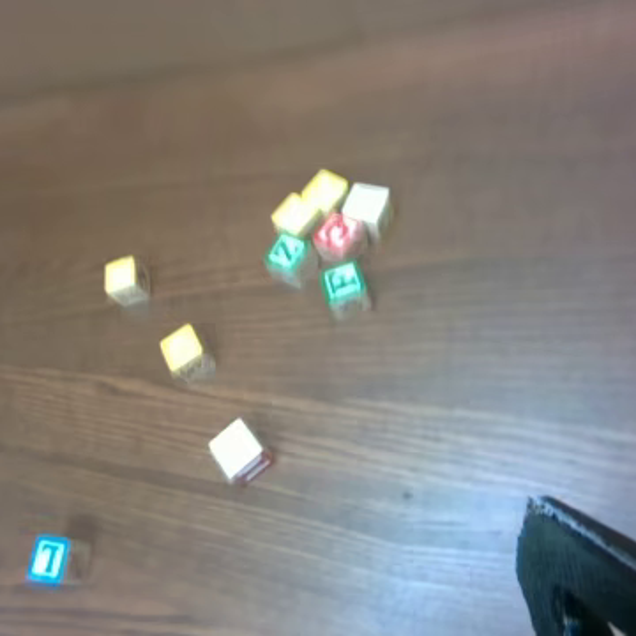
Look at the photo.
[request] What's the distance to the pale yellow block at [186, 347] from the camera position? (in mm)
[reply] 457
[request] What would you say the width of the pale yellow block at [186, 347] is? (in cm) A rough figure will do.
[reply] 3
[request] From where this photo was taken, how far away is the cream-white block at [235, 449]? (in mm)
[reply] 403
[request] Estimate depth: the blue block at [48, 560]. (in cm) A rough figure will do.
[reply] 42
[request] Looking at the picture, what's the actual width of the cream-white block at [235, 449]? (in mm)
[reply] 35
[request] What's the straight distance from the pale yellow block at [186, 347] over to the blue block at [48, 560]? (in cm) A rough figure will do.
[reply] 19
